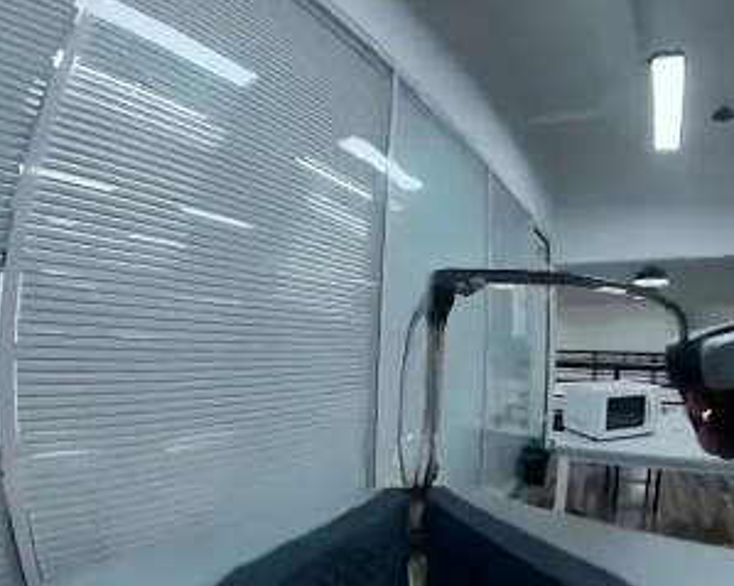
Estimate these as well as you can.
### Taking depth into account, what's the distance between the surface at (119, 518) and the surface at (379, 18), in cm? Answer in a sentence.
The distance of the surface at (119, 518) from the surface at (379, 18) is about 189.5 cm.

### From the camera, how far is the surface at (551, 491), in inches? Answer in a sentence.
The surface at (551, 491) is at a depth of 103.4 in.

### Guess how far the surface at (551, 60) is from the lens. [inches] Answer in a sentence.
From the viewpoint of this photo, the surface at (551, 60) is 93.5 in away.

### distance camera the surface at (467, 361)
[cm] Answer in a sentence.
In camera coordinates, the surface at (467, 361) has a depth of 195.5 cm.

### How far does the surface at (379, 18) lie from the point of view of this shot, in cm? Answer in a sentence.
The depth of the surface at (379, 18) is 139.2 cm.

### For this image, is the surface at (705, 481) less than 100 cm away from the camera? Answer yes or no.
no

